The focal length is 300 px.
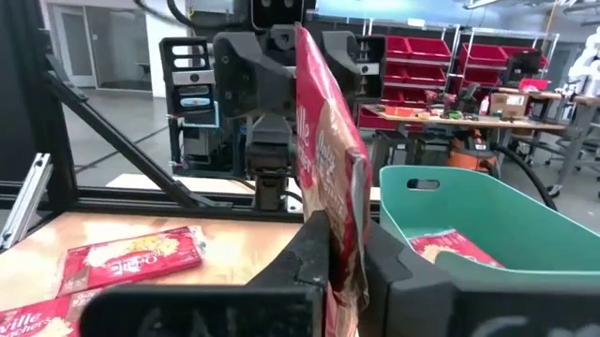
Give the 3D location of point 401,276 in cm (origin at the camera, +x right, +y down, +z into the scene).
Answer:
(2.0, 2.1, 6.0)

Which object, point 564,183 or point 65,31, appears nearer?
point 564,183

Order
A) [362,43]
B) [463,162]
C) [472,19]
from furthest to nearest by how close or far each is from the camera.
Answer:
1. [472,19]
2. [463,162]
3. [362,43]

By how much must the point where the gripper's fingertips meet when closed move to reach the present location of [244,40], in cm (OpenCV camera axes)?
(-5.1, -10.9, 10.2)

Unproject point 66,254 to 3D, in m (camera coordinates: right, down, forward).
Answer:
(-0.329, 0.118, 0.418)

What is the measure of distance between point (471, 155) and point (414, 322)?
10.023ft

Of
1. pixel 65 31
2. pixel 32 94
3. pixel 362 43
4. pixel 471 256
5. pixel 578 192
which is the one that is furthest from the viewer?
pixel 65 31

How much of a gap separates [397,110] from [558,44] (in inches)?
110.94

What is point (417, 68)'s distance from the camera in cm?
370.0

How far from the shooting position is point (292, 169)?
0.518m

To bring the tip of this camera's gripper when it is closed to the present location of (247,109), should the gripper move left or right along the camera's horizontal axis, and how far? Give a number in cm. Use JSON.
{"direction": "left", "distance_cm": 4.9}

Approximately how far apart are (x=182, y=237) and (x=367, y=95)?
34.6cm

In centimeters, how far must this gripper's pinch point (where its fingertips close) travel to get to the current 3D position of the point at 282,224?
43.4

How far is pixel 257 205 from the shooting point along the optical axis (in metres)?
0.539

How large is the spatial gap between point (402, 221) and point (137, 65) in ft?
18.203

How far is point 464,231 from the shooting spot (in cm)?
51.5

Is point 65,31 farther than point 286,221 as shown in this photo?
Yes

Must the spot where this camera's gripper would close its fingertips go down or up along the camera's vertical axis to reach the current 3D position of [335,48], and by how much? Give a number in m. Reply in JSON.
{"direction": "up", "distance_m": 0.110}

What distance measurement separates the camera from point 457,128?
2.981m

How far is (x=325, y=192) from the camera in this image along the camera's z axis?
9.6 cm

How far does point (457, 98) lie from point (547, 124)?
2.919 feet

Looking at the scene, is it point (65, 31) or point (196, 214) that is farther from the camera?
point (65, 31)

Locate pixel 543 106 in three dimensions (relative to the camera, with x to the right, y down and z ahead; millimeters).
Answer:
(2562, -676, 3176)

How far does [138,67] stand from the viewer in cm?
494.3

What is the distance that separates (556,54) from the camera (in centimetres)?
398.7

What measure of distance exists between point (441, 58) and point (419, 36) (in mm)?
583

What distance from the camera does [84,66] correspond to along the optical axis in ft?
15.903
